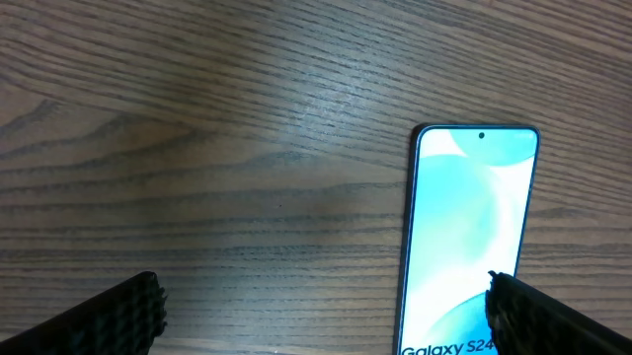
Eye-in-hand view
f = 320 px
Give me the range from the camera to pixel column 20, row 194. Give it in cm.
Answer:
Around 15.1 centimeters.
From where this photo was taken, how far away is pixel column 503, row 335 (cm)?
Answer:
Around 8.0 centimeters.
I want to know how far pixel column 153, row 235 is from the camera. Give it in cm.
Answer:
Around 16.6 centimeters.
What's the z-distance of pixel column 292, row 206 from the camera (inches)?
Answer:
Around 6.9 inches.
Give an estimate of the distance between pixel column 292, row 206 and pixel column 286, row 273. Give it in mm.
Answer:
Around 40 millimeters.
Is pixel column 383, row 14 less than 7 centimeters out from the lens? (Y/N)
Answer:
N.
